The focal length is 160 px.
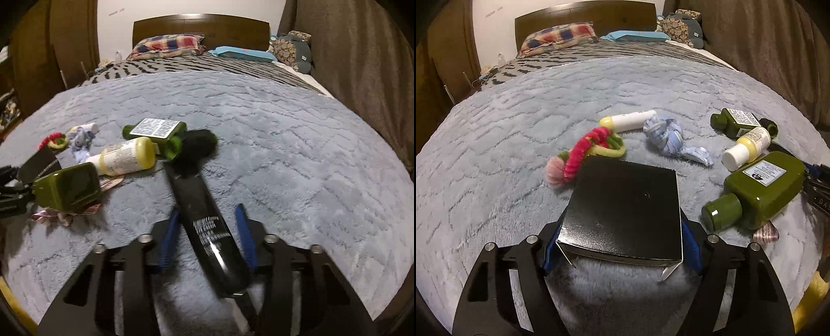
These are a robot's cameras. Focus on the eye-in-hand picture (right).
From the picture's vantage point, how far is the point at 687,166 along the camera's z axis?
0.466 feet

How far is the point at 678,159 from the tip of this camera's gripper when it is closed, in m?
0.071

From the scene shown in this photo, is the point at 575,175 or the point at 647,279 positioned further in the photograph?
the point at 575,175

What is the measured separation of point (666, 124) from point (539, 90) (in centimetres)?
28.8

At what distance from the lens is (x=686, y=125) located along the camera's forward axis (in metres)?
0.184

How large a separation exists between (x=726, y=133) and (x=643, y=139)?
115 mm

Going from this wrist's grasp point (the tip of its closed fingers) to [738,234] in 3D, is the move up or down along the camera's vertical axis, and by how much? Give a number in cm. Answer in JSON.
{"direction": "down", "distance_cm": 1.9}

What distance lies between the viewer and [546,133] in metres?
0.177

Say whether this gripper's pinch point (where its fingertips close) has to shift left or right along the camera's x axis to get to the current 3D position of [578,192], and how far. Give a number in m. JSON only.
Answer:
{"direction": "left", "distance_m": 0.029}

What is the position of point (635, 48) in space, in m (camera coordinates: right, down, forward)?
(0.066, -0.635, 0.687)

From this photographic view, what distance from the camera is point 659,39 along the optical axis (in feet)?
3.475

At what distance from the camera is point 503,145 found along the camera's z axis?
0.163m

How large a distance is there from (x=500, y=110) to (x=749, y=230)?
40.9 cm

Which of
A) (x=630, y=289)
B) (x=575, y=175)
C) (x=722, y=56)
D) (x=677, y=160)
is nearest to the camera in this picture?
(x=630, y=289)

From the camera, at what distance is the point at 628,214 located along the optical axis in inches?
3.59

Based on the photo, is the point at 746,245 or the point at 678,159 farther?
the point at 678,159

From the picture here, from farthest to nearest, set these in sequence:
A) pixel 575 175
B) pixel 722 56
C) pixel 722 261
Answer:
pixel 722 56, pixel 575 175, pixel 722 261

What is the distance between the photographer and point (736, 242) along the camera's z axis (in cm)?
8.9

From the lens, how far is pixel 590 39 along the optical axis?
0.937 m

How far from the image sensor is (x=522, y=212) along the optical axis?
0.355ft

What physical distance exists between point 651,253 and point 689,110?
0.668 feet

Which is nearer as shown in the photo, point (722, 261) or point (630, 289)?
point (722, 261)

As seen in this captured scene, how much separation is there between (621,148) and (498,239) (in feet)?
0.449

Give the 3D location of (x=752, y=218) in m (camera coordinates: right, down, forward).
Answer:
(0.090, 0.036, 0.078)

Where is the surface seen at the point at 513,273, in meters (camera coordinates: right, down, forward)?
(-0.079, 0.077, 0.074)

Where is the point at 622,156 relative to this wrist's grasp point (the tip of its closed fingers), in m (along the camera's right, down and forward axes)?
(0.000, -0.044, 0.020)
